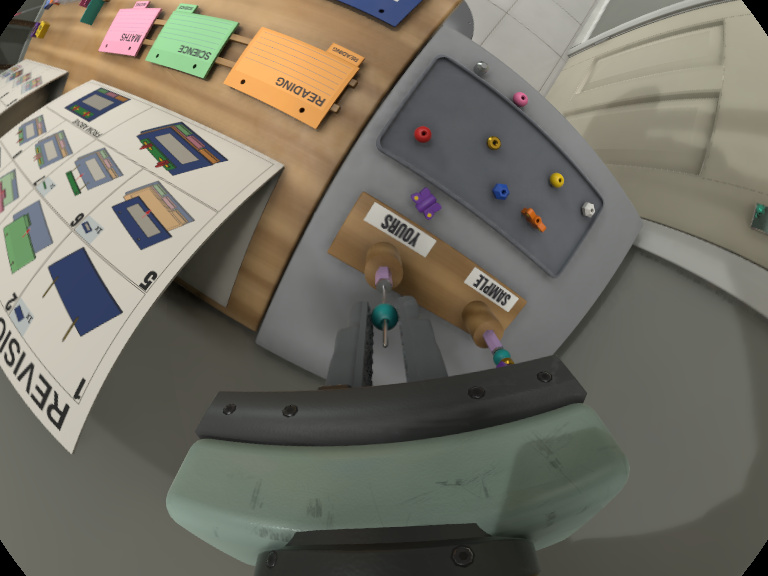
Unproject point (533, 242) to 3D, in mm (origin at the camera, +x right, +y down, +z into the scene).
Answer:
(162, -49, 267)

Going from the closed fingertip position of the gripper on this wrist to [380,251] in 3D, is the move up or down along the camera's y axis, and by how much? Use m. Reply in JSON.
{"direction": "up", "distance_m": 0.046}

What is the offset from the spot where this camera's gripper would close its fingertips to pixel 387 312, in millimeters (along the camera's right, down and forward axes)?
(1, -2, -12)

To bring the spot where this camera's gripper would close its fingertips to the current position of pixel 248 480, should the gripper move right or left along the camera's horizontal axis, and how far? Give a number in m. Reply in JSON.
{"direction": "left", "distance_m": 0.031}

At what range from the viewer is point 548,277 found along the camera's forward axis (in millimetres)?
288

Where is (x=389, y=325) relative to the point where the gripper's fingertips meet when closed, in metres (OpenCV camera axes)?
(0.003, 0.006, -0.011)

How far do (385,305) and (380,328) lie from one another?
1.3 cm

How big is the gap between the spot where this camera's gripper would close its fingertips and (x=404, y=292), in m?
0.123

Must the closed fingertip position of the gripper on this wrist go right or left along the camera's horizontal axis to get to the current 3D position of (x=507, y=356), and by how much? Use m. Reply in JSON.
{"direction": "right", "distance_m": 0.103}

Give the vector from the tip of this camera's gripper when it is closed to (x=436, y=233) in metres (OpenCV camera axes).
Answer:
(0.052, -0.069, 0.105)

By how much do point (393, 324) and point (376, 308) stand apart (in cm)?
1.3

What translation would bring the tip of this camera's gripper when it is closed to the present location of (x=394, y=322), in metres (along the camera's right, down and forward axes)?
(0.005, 0.004, -0.011)

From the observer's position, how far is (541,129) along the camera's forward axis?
0.215m

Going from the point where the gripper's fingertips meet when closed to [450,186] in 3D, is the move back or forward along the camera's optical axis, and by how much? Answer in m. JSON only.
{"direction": "forward", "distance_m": 0.083}

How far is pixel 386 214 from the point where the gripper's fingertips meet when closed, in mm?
122

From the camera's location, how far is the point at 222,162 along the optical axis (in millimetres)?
214

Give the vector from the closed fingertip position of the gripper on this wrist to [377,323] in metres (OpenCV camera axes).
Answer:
(-0.004, 0.004, -0.011)

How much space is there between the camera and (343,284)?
0.288 m

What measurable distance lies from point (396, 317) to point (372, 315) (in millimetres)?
13

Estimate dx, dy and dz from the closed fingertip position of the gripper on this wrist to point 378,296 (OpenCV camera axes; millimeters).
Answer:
(-6, -6, 130)
